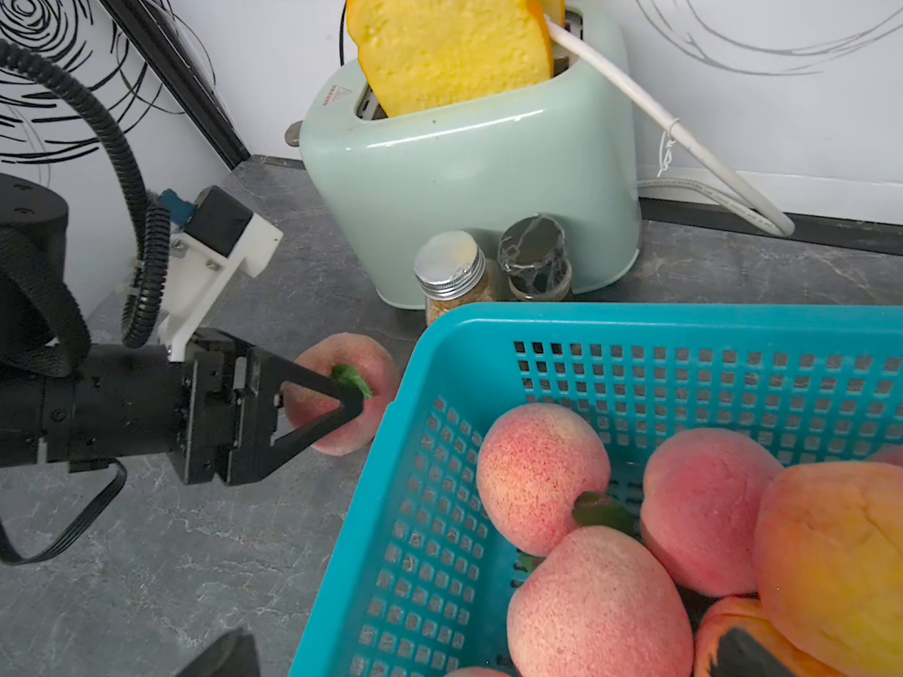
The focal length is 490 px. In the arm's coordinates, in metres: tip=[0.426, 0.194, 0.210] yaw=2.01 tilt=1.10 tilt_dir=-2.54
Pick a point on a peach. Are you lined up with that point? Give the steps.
Peach: pixel (384, 370)
Spot straight below the gripper: (584, 650)
Gap right in the image ≈ -0.124 m
Gap up in the image ≈ 0.153 m
Image right, in the arm's axes = (cos(yaw), sin(yaw)) = (cos(2.01), sin(2.01)) = (-0.425, 0.905)
Image up, in the arm's axes = (-sin(yaw), cos(yaw)) = (-0.905, -0.425)
Move = gap right × image right + gap up × image up = -0.124 × (-0.425, 0.905) + 0.153 × (-0.905, -0.425) = (-0.086, -0.177) m
Goal = tip + move = (0.426, 0.194) + (-0.086, -0.177) = (0.340, 0.017) m
Length of the move = √((-0.086)² + (-0.177)²) = 0.197 m
Lined up (within 0.02 m)? 0.197 ≥ 0.02, so no
